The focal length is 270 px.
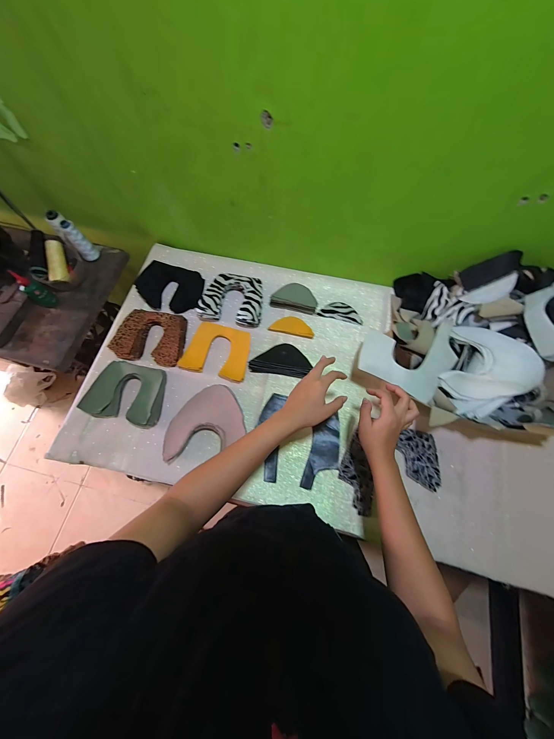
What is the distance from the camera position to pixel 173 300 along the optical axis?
0.715 metres

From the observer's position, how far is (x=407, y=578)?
0.352 meters

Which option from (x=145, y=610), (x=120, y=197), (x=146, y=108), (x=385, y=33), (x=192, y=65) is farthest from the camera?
(x=120, y=197)

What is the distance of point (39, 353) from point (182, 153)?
0.601 metres

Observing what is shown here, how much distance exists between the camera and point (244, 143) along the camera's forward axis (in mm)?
499

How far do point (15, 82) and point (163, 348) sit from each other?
0.564 meters

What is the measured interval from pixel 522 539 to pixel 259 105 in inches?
36.18

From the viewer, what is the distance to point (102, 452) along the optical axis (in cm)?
60.4

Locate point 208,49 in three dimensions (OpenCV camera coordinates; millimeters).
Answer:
(-102, -474, 403)

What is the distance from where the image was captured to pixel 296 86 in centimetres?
40.4

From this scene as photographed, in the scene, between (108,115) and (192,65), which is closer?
(192,65)

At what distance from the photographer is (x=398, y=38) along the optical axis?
0.340 metres

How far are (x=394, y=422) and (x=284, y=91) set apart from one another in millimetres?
541

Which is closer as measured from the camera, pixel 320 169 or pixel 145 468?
pixel 320 169

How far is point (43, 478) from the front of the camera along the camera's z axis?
1.286 meters

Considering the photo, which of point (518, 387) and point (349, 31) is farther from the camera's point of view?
point (518, 387)

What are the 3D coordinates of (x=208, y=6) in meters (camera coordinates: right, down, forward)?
(-0.092, -0.489, 0.365)

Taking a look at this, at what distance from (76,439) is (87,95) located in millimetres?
675

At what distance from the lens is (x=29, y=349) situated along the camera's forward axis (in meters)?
0.714

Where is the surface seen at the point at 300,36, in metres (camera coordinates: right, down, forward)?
(0.031, -0.444, 0.362)

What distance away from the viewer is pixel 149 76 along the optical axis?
0.446 m

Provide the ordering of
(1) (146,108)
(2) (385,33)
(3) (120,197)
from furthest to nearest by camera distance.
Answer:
(3) (120,197), (1) (146,108), (2) (385,33)

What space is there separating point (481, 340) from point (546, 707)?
1.108 m
